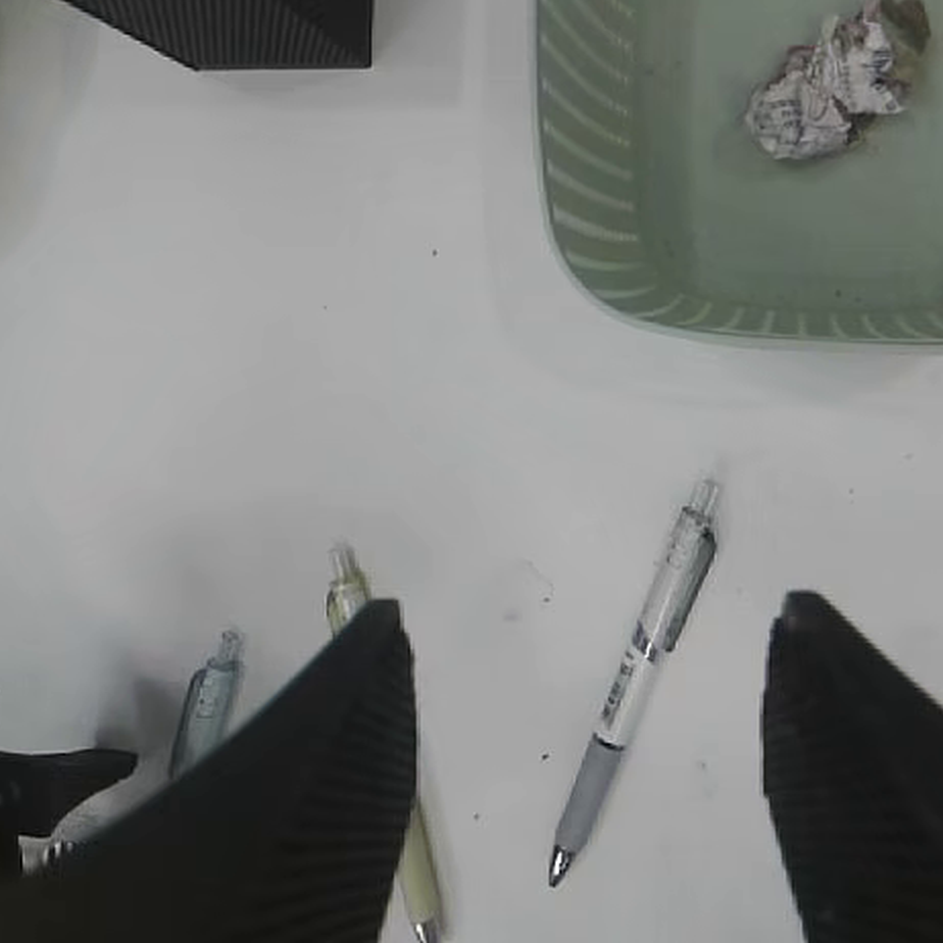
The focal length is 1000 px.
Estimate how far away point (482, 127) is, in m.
0.351
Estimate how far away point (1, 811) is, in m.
0.301
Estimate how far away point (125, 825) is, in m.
0.073
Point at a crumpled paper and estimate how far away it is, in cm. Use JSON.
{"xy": [833, 90], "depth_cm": 30.8}
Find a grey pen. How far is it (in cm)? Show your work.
Pixel: (639, 668)
Opposite edges: (562, 881), (716, 482)
Size in pixels = √((716 - 562)² + (881 - 482)²) = 428 px
Physical size ≈ 15.0 cm
Depth = focal length · physical size / size in pixels = 1000 · 15.0 / 428 = 35.0 cm
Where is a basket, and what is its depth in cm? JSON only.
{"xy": [854, 311], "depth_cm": 32.3}
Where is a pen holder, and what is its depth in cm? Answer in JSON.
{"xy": [223, 5], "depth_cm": 29.5}
